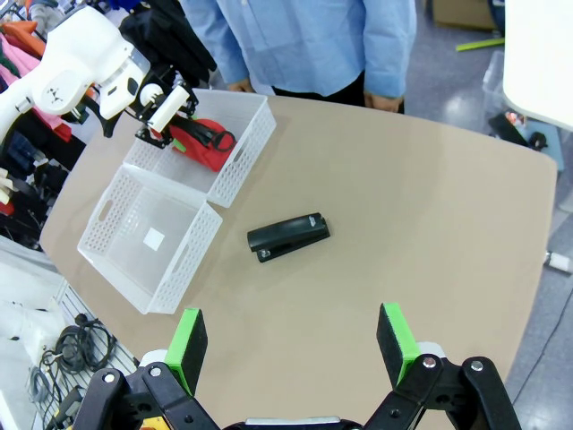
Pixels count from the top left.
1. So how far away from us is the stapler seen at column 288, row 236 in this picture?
about 462 millimeters
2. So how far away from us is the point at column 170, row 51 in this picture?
about 1908 millimeters
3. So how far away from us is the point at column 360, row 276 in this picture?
about 446 millimeters
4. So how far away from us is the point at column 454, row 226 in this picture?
about 421 millimeters
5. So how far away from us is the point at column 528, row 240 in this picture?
about 369 millimeters
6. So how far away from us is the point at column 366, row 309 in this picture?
about 425 millimeters
